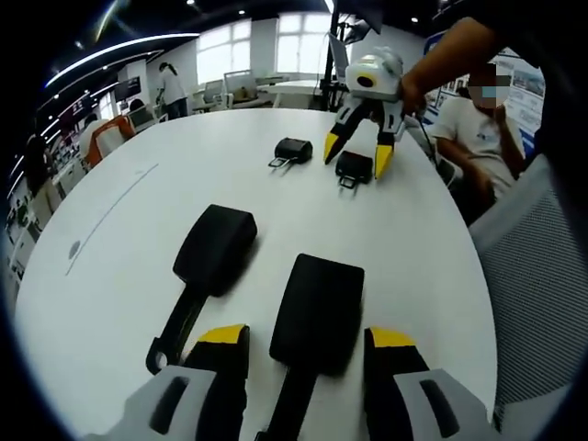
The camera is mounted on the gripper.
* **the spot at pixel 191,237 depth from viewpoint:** 14.4 centimetres
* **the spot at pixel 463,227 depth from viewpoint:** 21.7 centimetres
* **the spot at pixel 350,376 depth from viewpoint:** 10.6 centimetres
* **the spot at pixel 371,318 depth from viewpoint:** 13.6 centimetres
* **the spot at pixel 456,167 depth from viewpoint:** 65.0 centimetres
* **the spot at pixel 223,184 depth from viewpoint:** 24.7 centimetres
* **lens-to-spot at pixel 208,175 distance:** 26.3 centimetres
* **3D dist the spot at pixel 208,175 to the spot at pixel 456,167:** 96.2 centimetres
